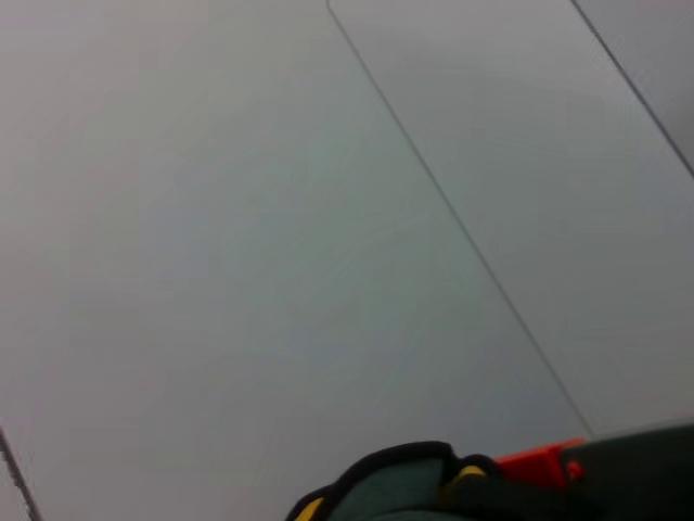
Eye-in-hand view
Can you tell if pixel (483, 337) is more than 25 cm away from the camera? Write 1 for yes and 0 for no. 1
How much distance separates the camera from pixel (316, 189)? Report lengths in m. approx. 0.423 m
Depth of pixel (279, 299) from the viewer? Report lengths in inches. approx. 16.2 in
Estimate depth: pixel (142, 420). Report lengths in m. approx. 0.397 m
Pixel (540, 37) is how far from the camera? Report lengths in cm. approx. 44.7 cm
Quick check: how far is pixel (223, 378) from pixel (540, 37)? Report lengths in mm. approx. 305 mm
